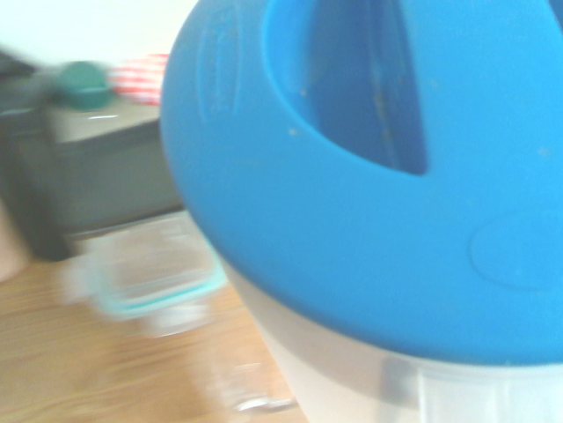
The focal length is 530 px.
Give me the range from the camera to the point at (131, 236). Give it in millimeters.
592 millimeters
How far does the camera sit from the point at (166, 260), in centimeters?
56.8 centimeters
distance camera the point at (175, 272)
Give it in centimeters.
55.5 centimeters
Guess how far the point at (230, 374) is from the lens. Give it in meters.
0.478 meters
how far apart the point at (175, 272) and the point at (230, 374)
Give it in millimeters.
130 millimeters
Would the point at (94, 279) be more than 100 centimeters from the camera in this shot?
no
